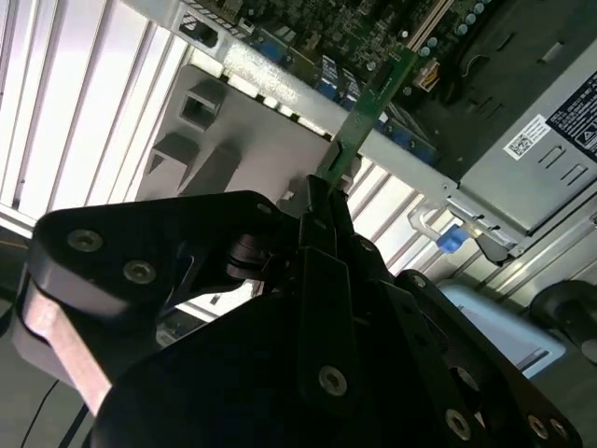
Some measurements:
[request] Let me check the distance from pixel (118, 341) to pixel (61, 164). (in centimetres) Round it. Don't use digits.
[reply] Forty-four centimetres
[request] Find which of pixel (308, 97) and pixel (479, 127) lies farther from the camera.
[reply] Pixel (479, 127)
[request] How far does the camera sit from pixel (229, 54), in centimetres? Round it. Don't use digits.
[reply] Twenty centimetres
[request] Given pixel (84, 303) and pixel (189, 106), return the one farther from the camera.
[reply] Pixel (189, 106)
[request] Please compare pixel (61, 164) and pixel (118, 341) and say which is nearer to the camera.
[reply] Pixel (118, 341)
